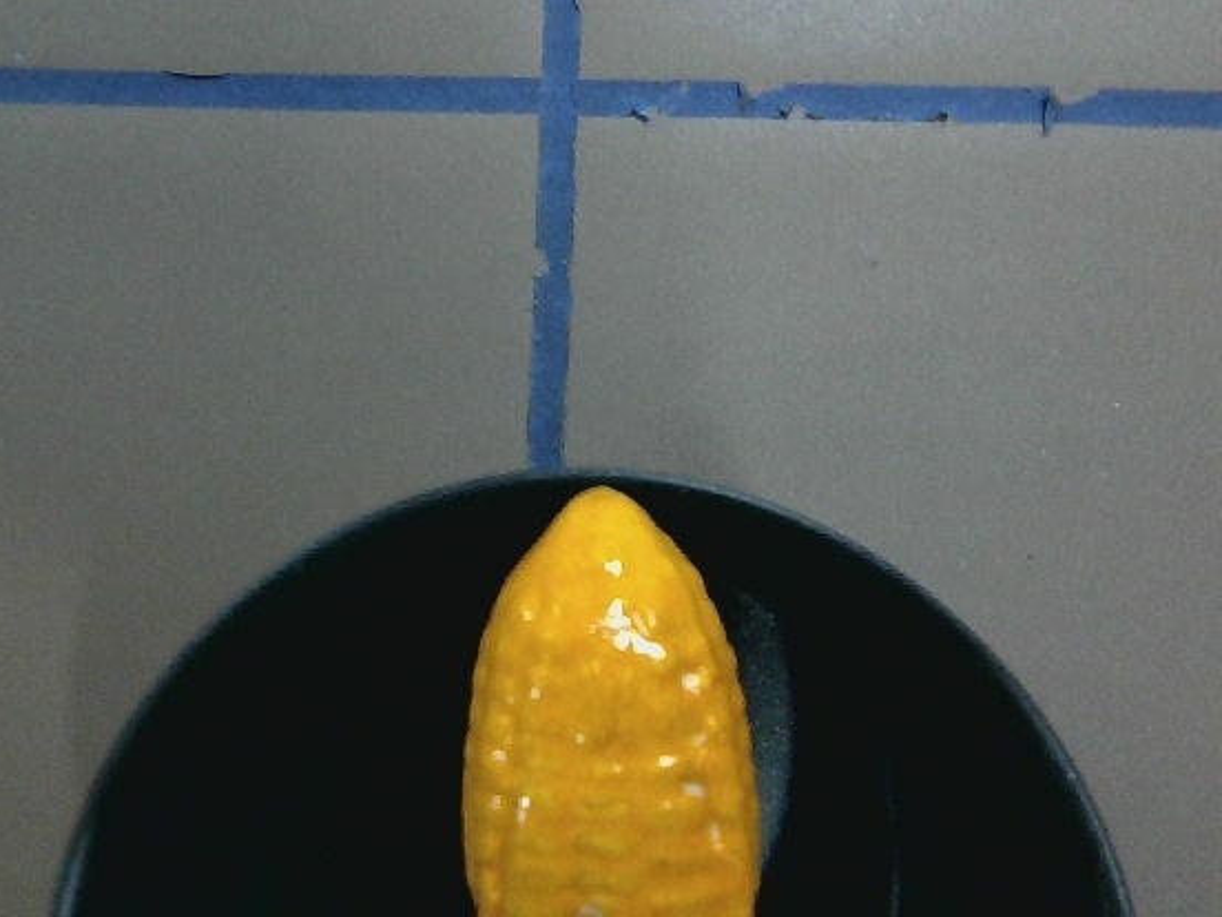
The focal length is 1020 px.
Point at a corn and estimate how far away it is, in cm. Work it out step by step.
Position in the image: (609, 771)
Endpoints: (472, 701), (744, 701)
Apparent span = 744 - 472 = 272 px
Physical span ≈ 4.8 cm
Distance from the camera = focal length * physical span / apparent span = 1020 * 4.8 / 272 = 18.0 cm
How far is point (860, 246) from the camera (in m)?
0.26
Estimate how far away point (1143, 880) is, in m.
0.24
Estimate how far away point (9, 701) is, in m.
0.26
